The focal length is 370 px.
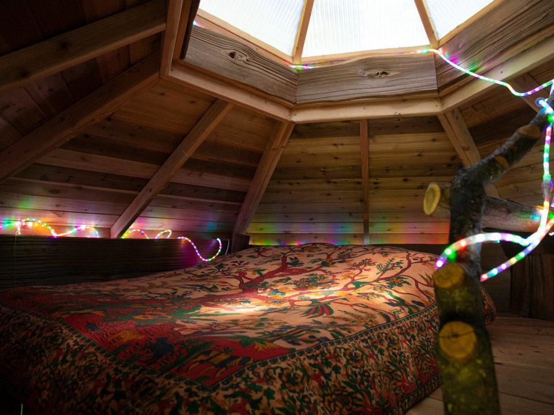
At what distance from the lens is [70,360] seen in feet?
3.42

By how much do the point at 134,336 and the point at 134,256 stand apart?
209 centimetres

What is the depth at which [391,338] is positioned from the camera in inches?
49.9

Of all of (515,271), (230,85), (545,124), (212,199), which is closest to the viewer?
(545,124)

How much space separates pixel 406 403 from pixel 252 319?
0.55 meters

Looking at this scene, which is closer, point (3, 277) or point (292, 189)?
point (3, 277)

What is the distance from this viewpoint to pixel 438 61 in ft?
7.52

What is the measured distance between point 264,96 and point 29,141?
140 cm

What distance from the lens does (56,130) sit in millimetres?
2013

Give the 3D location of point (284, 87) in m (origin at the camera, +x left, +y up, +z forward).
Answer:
(-0.05, 0.81, 2.49)

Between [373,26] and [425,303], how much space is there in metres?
1.77

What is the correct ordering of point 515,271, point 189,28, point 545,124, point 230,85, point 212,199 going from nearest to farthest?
point 545,124 → point 189,28 → point 230,85 → point 515,271 → point 212,199

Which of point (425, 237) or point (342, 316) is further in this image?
point (425, 237)

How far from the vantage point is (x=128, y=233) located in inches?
125

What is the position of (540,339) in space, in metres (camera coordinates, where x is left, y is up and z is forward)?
(-1.39, -0.70, 1.94)

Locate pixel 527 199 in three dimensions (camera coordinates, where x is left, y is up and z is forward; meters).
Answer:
(-1.86, 0.06, 2.74)

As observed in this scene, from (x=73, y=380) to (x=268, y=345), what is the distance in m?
0.53

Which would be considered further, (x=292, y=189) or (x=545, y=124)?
(x=292, y=189)

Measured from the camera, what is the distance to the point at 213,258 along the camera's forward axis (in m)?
3.45

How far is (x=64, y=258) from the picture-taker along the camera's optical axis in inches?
104

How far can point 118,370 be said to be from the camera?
2.99 ft

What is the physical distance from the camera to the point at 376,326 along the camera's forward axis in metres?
1.27

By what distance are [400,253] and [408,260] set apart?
0.20 m
